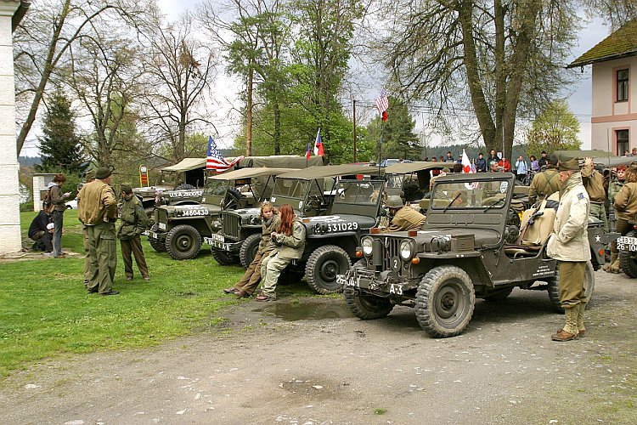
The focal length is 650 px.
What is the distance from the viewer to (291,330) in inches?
307

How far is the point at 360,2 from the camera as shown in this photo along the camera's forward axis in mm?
25531

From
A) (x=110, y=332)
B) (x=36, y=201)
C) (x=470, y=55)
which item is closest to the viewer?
(x=110, y=332)

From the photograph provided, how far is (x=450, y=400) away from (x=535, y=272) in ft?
11.4

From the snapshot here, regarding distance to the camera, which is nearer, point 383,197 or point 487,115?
point 383,197

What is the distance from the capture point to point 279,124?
115 feet

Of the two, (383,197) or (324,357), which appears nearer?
(324,357)

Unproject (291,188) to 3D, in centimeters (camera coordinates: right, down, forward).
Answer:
(-51, -46, 1228)

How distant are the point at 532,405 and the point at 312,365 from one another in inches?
82.0

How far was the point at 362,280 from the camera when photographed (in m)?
7.59

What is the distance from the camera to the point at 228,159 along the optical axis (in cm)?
2444

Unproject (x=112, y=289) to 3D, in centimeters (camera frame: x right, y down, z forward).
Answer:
(-327, 122, 1031)

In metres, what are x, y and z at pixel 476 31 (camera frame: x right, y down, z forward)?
(5.90, -6.76, 24.23)

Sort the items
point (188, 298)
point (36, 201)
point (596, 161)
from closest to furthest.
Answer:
point (188, 298) → point (596, 161) → point (36, 201)

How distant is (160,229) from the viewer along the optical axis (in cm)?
1471

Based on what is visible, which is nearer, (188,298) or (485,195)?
(485,195)

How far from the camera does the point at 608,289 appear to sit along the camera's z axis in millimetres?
9891

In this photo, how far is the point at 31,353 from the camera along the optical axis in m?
6.86

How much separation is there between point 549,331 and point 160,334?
449 cm

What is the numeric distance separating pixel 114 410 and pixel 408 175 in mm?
16641

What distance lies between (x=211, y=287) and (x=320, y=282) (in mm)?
1949

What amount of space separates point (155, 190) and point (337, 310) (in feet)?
40.3

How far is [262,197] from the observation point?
1348cm
